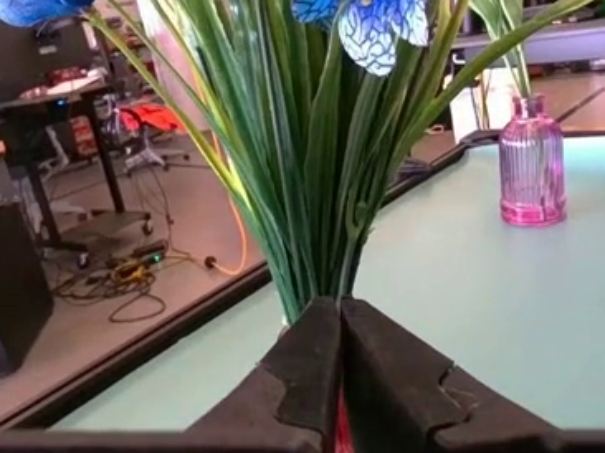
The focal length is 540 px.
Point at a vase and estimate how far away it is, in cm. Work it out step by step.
Position in the image: (529, 138)
Edge pixels: (530, 98), (534, 225)
Size in the image = √((534 - 530)² + (225 - 98)²) = 127 px
Actual size ≈ 12.8 cm
Depth = focal length × actual size / size in the image = 540 × 12.8 / 127 = 54.4 cm
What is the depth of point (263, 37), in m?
0.135
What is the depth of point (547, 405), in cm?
31.1
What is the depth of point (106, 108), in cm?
358.5
